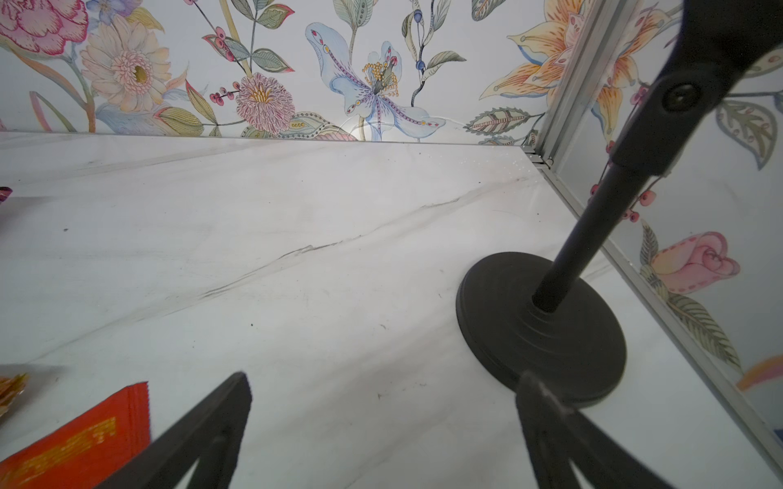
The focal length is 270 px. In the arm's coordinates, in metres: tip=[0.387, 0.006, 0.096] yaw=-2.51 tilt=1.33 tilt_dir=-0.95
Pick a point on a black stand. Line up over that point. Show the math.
Black stand: pixel (536, 321)
Spot straight below the gripper: (373, 456)
Offset right in the image ≈ 0.113 m
Offset up in the image ≈ 0.067 m
Image right, in the arm's axes = (cos(yaw), sin(yaw)) = (cos(-2.51), sin(-2.51)) = (-0.807, -0.590)
Image up, in the arm's axes = (-sin(yaw), cos(yaw)) = (0.590, -0.807)
Move = offset right × image right + offset up × image up = 0.113 × (-0.807, -0.590) + 0.067 × (0.590, -0.807) = (-0.052, -0.121) m
Target = tip + move = (0.387, 0.006) + (-0.052, -0.121) = (0.335, -0.115) m
Distance to move = √((-0.052)² + (-0.121)²) = 0.132 m
Lined up before moving (within 0.02 m)? 0.132 ≥ 0.02, so no
